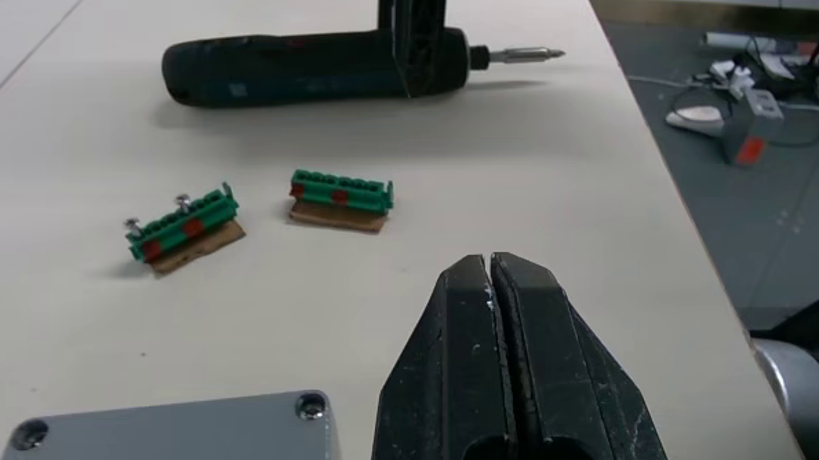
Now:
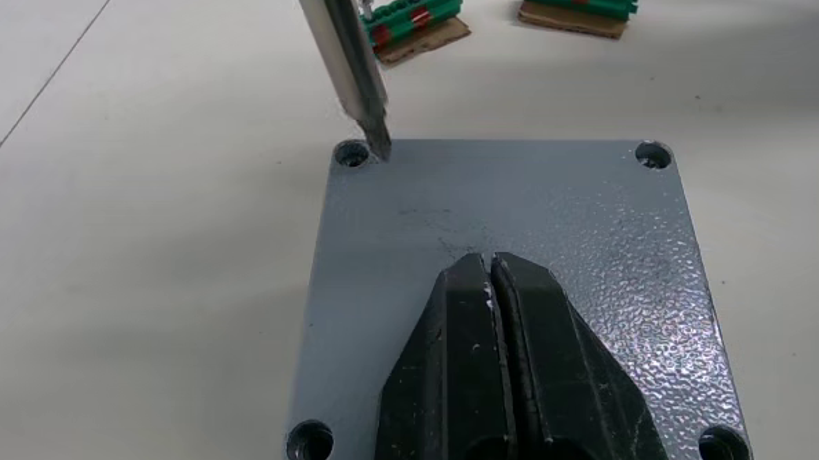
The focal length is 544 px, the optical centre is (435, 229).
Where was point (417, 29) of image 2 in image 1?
[189, 239]
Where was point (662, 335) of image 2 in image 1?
out of view
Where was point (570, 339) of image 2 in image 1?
on the gripper
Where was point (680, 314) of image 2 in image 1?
out of view
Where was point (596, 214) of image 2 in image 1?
out of view
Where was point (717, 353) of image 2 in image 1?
out of view
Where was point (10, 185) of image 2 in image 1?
out of view
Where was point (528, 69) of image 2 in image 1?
[296, 267]
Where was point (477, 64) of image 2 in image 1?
[249, 265]
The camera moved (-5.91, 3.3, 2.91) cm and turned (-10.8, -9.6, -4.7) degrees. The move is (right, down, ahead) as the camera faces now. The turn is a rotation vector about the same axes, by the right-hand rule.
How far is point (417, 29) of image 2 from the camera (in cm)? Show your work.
In image 1: (189, 239)
Lens distortion: small
Corrected for the turn = (189, 239) rotated by (10.8, 9.6, 4.7) degrees = (293, 122)
Shift in x = 293 - 417 = -124 px
Pixels from centre = 293 - 435 = -142 px
Depth = (focal length * move right - pixels from centre * move ahead) / shift = (544 * (-5.91) - (-142) * 2.91) / (-124) = (-3215.04 - (-413.22)) / (-124) = -2801.82 / (-124) = 22.6 cm
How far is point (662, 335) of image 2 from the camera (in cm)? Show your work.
In image 1: out of view, so can't triangulate
Depth: about 9.7 cm
